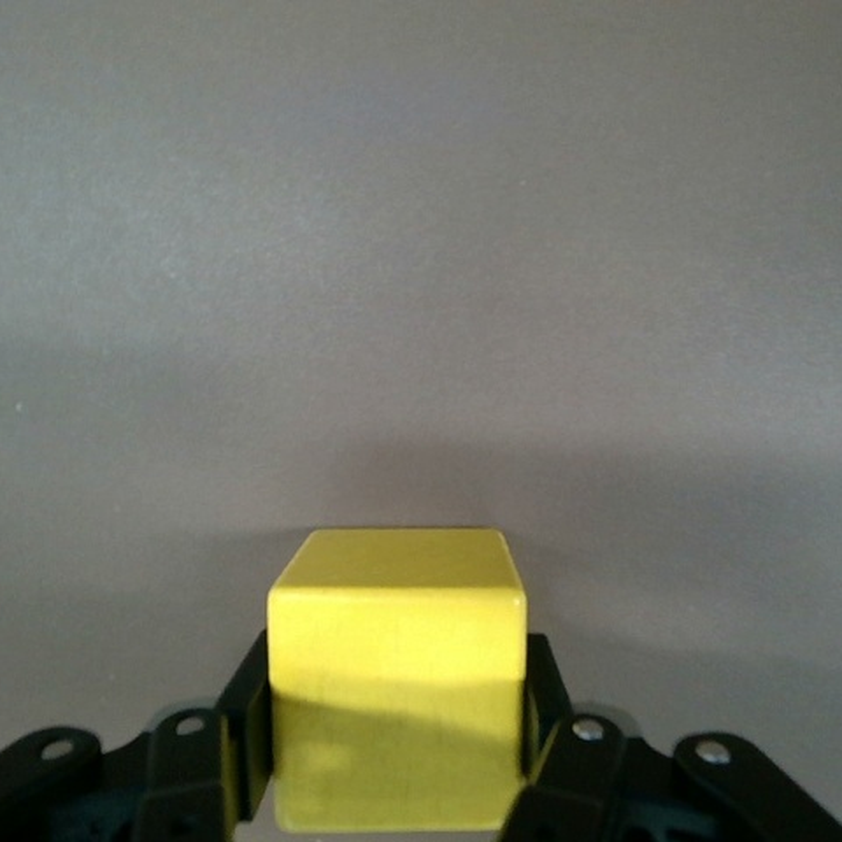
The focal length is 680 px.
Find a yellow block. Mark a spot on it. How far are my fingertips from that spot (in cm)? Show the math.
Where the fingertips would meet: at (408, 670), depth ~ 16.4 cm
Yellow block: at (397, 627), depth ~ 12.9 cm
Forward = object depth - fingertip depth = 12.9 - 16.4 = -3.5 cm
Right of the fingertips ~ 0.0 cm
Down from the fingertips ~ -2.1 cm
Total distance = sqrt(forward**2 + right**2 + down**2) = sqrt((-3.5)**2 + 0.0**2 + (-2.1)**2) = 4.1 cm
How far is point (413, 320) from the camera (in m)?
0.17
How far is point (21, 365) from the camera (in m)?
0.17
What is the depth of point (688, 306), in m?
0.17
